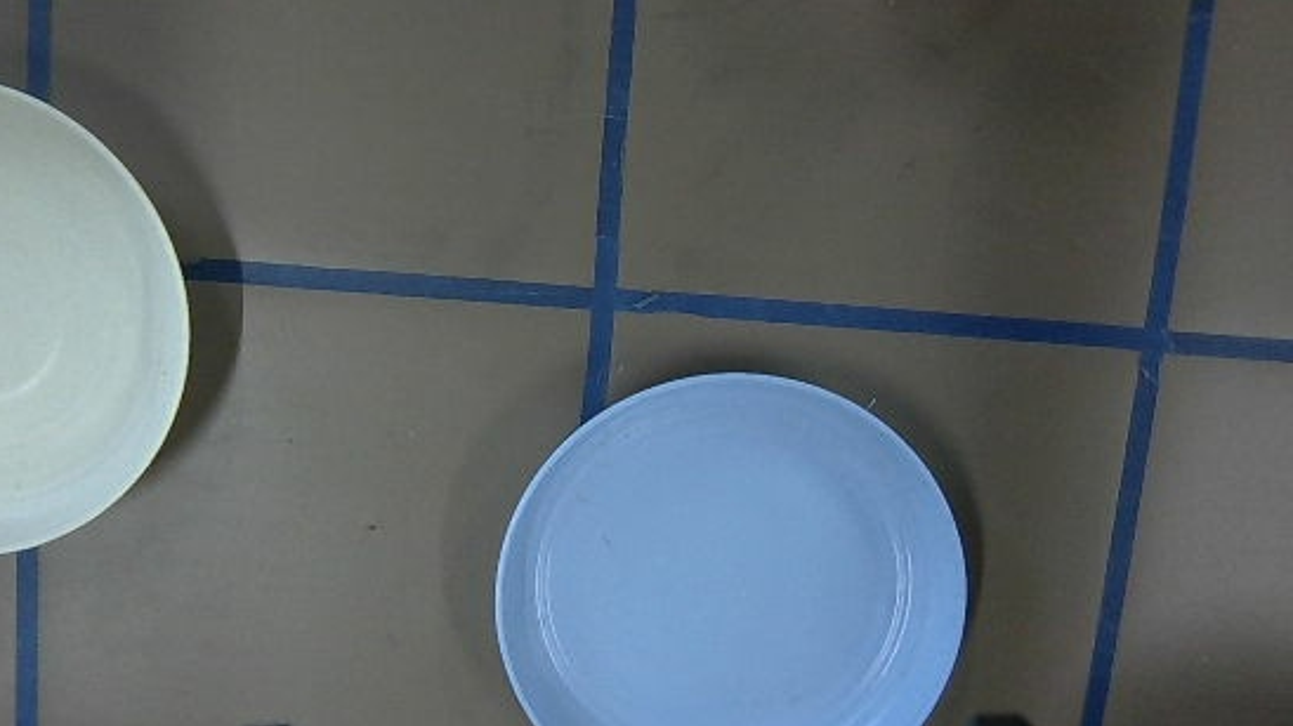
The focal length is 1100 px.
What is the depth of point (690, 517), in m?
0.481
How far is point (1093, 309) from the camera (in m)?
0.469
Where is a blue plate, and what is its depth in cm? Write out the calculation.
Location: (734, 581)
Edges: (496, 598), (966, 598)
Apparent size = 966 - 496 = 470 px
Actual size ≈ 20.3 cm
Distance from the camera = focal length · actual size / apparent size = 1100 · 20.3 / 470 = 47.5 cm
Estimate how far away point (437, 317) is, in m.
0.474
